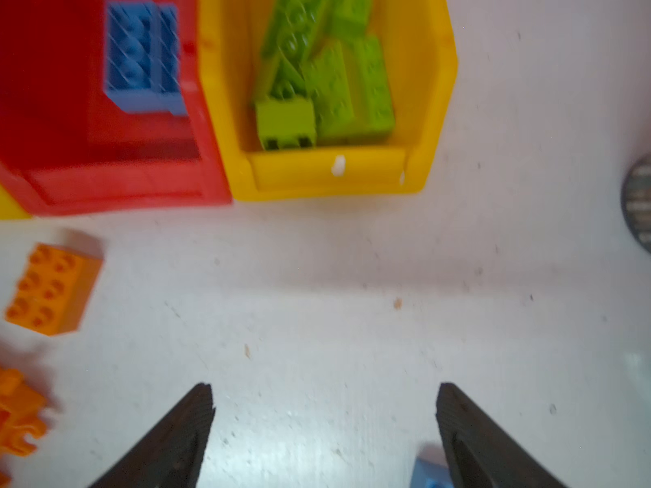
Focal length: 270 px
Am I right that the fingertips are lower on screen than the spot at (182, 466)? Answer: no
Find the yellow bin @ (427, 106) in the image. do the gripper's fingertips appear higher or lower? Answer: lower
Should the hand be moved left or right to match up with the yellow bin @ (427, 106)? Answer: right
